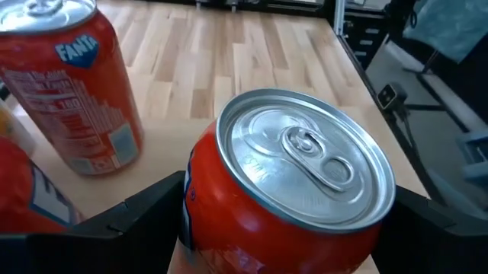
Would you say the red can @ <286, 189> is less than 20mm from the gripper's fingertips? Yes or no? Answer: No.
